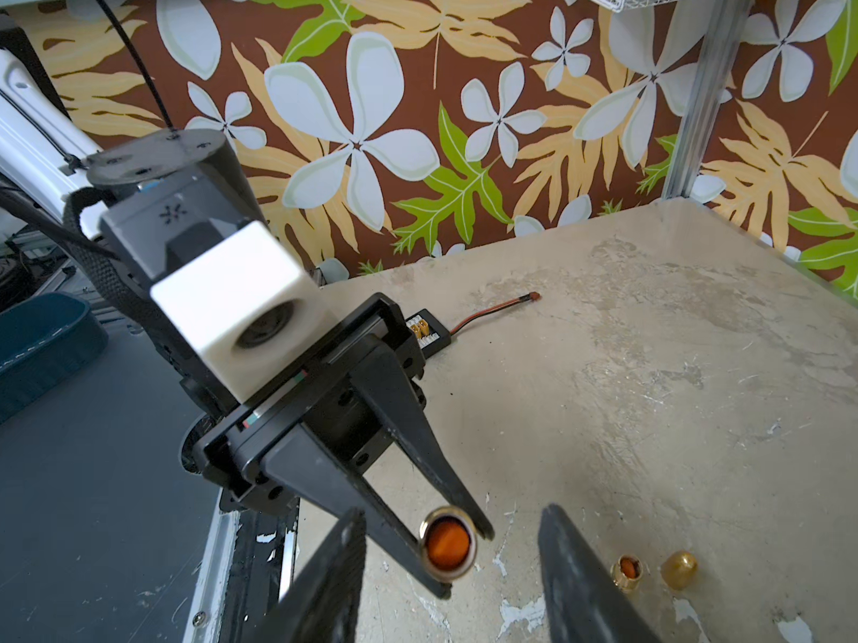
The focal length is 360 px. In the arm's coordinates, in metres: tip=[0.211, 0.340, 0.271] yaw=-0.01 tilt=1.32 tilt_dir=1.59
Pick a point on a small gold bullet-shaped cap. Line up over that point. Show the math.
Small gold bullet-shaped cap: at (678, 570)
Spot straight below the gripper: (463, 574)
Error right in the image ≈ 0.148 m
Error up in the image ≈ 0.054 m
Image right, in the arm's axes = (cos(yaw), sin(yaw)) = (cos(-0.01), sin(-0.01)) = (1.000, -0.010)
Image up, in the arm's axes = (-sin(yaw), cos(yaw)) = (0.010, 1.000)
Move = error right × image right + error up × image up = 0.148 × (1.000, -0.010) + 0.054 × (0.010, 1.000) = (0.149, 0.053) m
Goal = tip + move = (0.211, 0.340) + (0.149, 0.053) = (0.360, 0.393) m
Distance to move = √(0.149² + 0.053²) = 0.158 m
Already lined up (within 0.02 m)? 0.158 ≥ 0.02, so no
